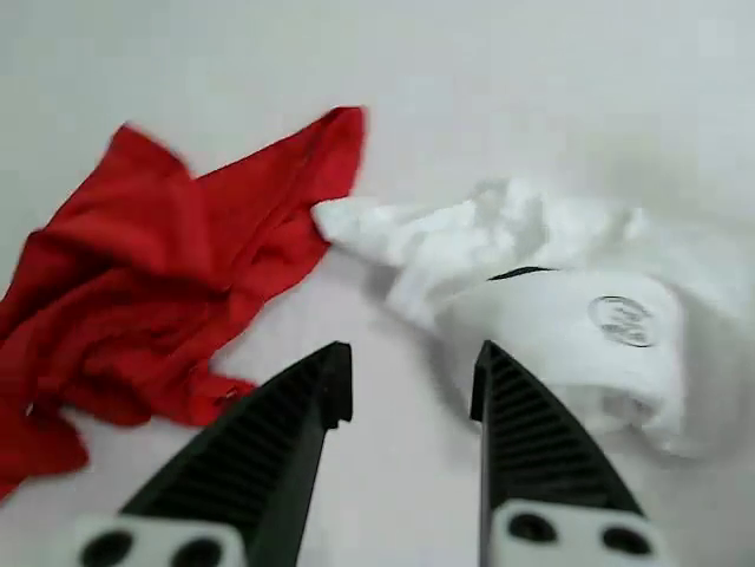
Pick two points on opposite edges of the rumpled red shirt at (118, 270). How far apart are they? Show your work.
Actual size ≈ 12.6 cm
Edge pixels: (40, 228), (236, 335)
Size in the image = √((236 - 40)² + (335 - 228)²) = 223 px
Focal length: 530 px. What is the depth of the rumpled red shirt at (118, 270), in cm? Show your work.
Distance from the camera = focal length × actual size / size in the image = 530 × 12.6 / 223 = 29.9 cm
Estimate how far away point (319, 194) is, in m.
0.33
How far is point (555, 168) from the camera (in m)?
0.32
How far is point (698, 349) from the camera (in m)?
0.29
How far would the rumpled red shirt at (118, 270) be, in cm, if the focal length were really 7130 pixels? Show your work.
Distance from the camera = focal length × actual size / size in the image = 7130 × 12.6 / 223 = 402.9 cm
